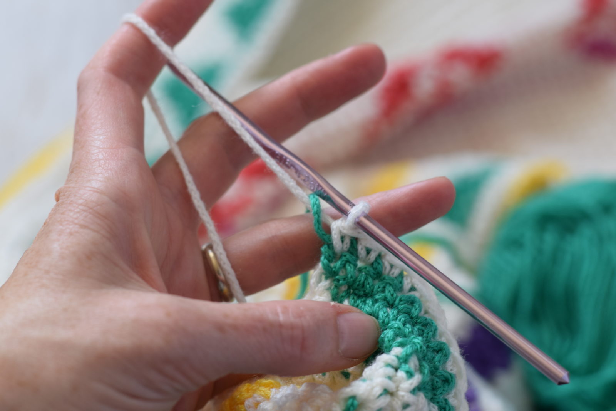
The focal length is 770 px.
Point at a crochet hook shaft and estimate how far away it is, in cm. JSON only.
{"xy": [395, 246], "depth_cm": 20.5}
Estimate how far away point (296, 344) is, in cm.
18.3
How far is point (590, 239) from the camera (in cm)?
28.9
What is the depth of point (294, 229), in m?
0.230
